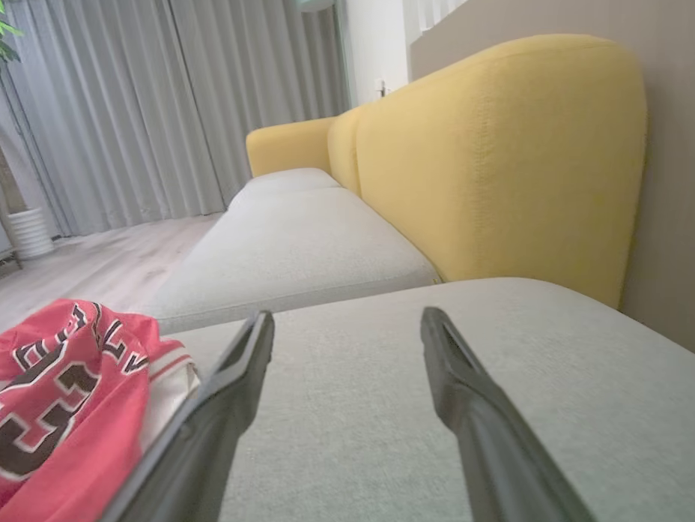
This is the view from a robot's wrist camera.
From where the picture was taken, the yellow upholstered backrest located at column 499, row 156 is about 0.574 m away.
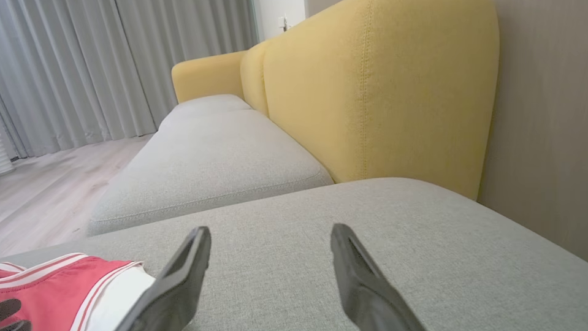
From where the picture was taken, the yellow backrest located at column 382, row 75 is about 0.594 m away.
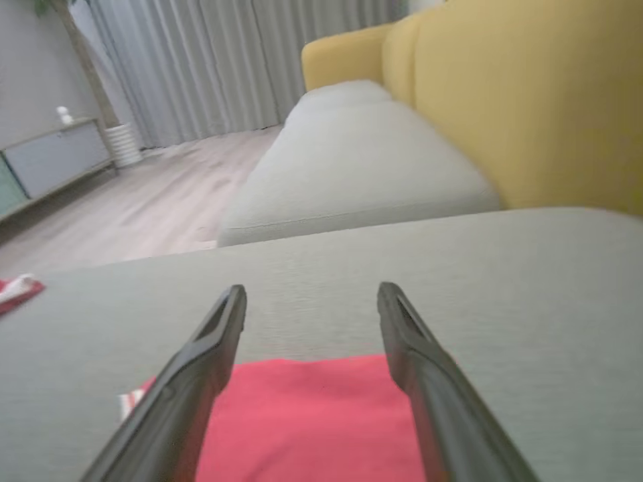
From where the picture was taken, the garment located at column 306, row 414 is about 0.198 m away.
